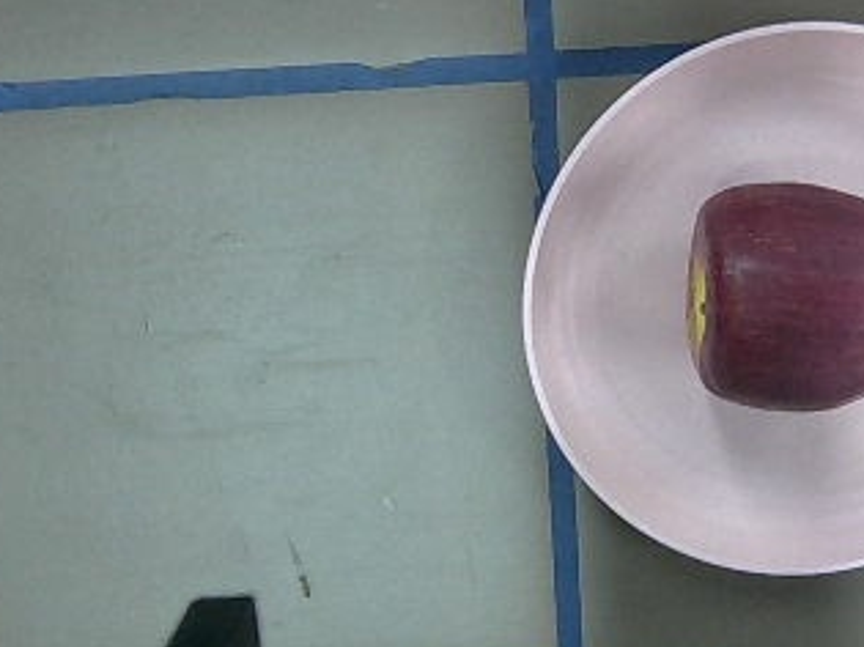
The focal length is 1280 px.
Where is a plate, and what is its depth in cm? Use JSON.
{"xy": [854, 111], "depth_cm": 45.5}
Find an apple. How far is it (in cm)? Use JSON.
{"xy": [794, 264], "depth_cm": 39.6}
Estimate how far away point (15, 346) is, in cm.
47.8
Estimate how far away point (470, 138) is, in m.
0.463
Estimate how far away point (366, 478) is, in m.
0.492
